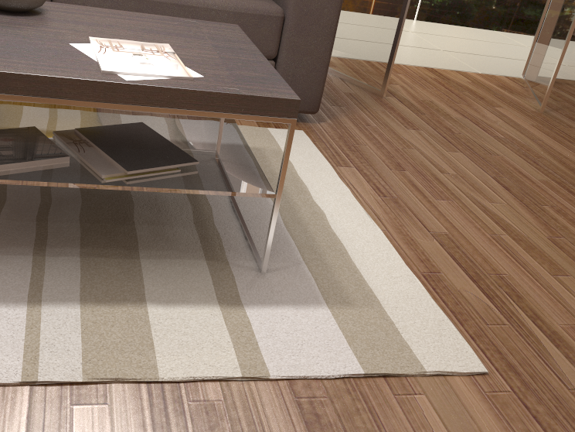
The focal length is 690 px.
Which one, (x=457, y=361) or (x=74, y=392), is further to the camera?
(x=457, y=361)

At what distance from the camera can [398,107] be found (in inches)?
159

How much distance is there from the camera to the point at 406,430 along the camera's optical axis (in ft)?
5.23

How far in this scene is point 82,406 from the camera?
146 cm

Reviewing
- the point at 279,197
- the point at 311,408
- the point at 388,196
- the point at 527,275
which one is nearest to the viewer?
the point at 311,408

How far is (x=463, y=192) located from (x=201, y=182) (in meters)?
1.46

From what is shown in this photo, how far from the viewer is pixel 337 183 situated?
2.83 meters

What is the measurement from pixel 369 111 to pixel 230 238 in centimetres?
185

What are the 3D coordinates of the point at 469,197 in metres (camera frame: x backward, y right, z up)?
(-2.97, 0.78, 0.08)

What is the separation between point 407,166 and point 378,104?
3.08 feet

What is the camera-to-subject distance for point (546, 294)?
2321 millimetres

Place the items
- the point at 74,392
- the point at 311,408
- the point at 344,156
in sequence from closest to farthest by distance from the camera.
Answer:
the point at 74,392 → the point at 311,408 → the point at 344,156

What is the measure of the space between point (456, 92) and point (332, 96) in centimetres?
106

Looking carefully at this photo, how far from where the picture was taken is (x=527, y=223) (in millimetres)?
2837

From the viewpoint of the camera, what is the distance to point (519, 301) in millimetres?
2244

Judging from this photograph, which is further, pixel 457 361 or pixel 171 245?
pixel 171 245

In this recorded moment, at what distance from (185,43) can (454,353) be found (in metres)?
1.23

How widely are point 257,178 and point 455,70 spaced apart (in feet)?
11.8

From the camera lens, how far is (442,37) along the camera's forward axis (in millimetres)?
6390

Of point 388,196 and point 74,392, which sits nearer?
point 74,392

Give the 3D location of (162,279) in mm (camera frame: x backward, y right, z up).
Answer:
(-1944, -357, -180)

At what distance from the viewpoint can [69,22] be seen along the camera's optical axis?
214 centimetres

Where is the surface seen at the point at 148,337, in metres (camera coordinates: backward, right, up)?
(-1.70, -0.35, -0.30)
